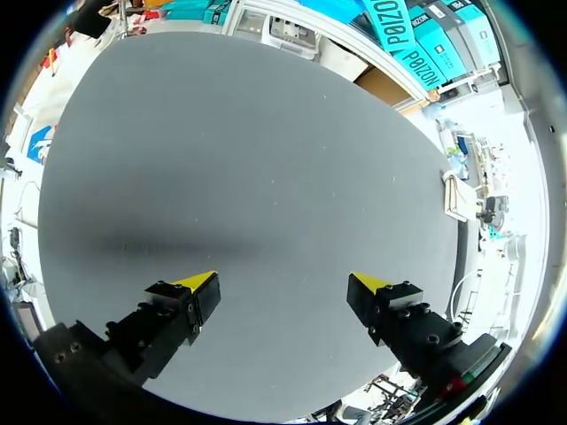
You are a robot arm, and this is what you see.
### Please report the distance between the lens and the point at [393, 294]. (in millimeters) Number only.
70

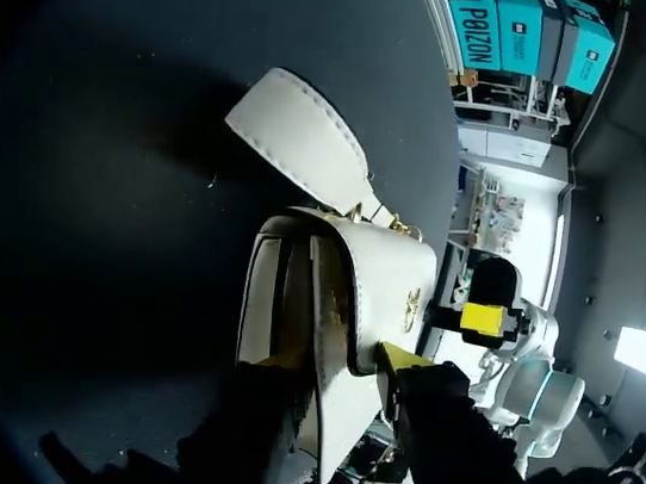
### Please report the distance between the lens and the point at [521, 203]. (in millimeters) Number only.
3975

